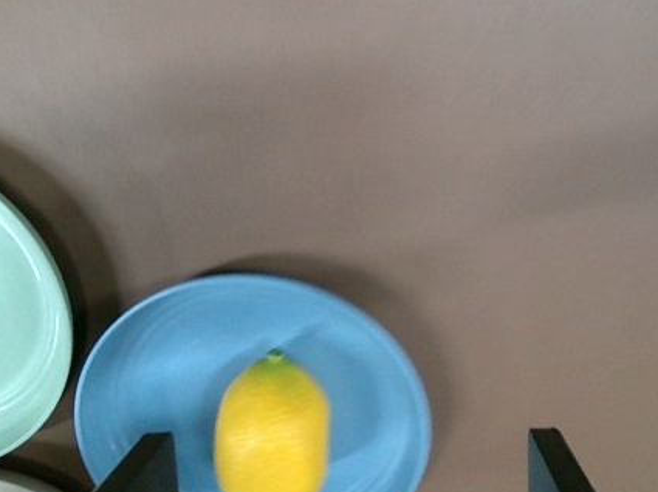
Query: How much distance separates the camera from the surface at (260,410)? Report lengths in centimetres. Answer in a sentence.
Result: The distance from the camera to the surface at (260,410) is 31.4 cm.
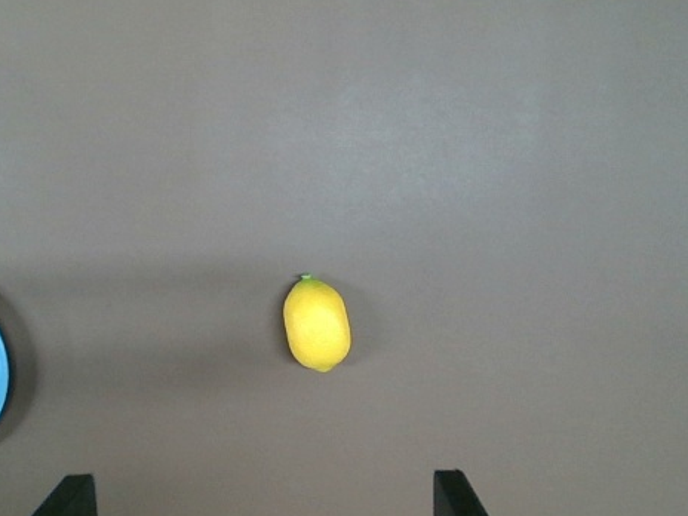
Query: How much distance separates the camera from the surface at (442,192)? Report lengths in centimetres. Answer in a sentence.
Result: The distance from the camera to the surface at (442,192) is 56.7 cm.
